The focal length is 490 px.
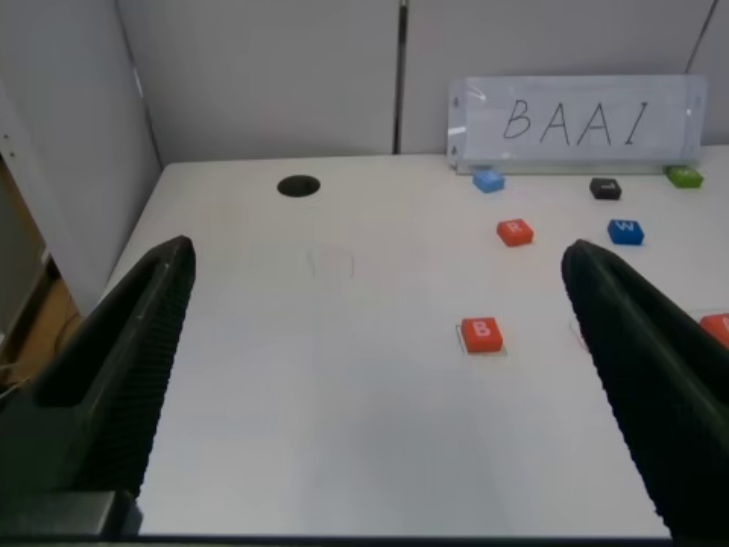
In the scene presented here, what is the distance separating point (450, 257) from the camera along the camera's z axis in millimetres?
556

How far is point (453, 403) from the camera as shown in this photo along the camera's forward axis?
16.08 inches

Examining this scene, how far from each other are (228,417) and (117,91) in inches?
16.85

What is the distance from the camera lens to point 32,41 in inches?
15.42

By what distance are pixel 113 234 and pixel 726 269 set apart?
26.76 inches

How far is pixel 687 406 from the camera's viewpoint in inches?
3.23

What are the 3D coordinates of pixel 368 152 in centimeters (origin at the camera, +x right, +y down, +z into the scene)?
(0.5, -18.1, 73.8)

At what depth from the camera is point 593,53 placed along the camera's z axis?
0.677 metres

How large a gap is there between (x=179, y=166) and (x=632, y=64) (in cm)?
65.6

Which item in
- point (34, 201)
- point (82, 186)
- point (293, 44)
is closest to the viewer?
point (34, 201)

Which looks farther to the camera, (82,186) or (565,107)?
(565,107)

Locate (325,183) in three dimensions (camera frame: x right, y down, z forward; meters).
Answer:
(-0.054, -0.125, 0.676)

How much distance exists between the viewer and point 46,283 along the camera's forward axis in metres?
1.544

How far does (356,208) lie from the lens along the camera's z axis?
62.9cm

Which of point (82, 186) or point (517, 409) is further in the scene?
point (82, 186)

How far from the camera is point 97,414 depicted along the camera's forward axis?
73 millimetres

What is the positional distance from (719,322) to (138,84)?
0.729 meters

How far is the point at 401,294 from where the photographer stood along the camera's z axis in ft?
1.665

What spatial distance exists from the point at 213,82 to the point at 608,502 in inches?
25.40

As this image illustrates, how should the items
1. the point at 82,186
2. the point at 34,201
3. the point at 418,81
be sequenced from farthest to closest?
the point at 418,81, the point at 82,186, the point at 34,201

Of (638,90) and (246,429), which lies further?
(638,90)

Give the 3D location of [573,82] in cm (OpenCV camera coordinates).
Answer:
(28.3, -25.9, 67.8)

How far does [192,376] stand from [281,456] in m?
0.115
